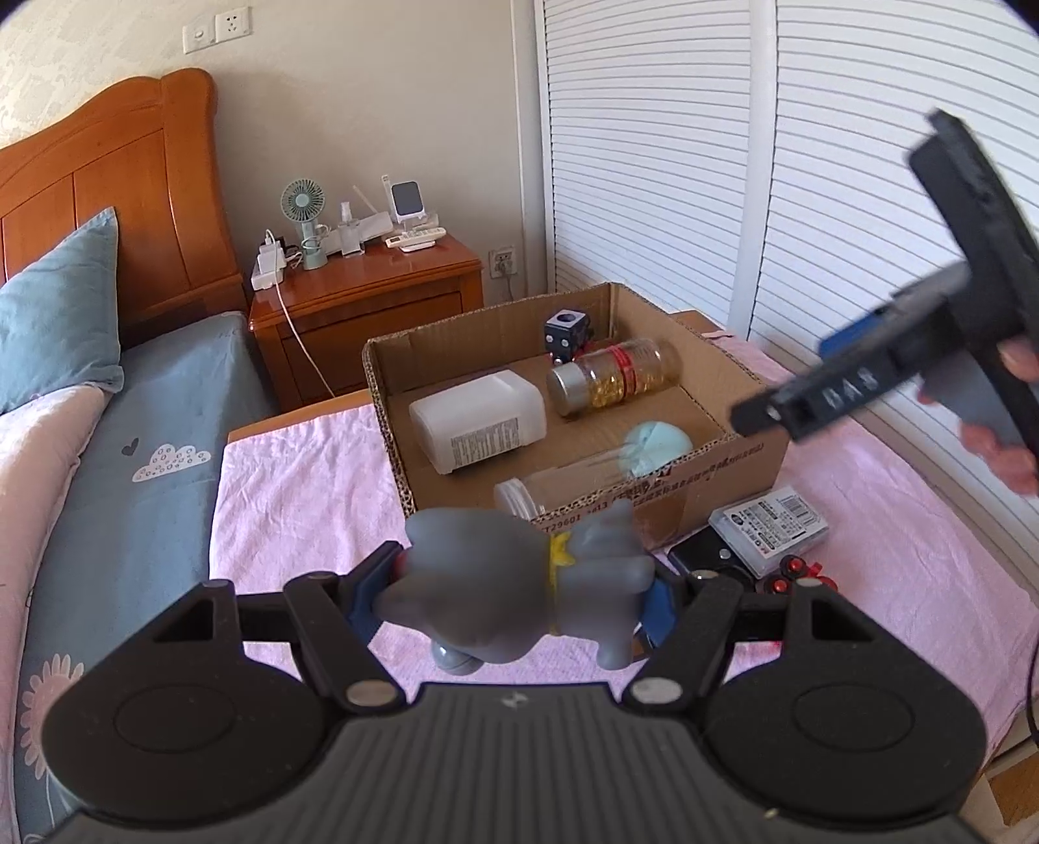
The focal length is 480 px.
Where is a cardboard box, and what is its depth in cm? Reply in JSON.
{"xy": [413, 364], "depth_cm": 42.2}
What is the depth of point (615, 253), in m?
1.055
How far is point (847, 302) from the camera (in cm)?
50.7
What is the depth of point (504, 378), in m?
0.353
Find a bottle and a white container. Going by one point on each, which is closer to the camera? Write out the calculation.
Bottle: at (608, 376), depth: about 36.4 cm
White container: at (485, 417), depth: about 32.4 cm
Compare the depths: 32.4 < 36.4
Answer: white container
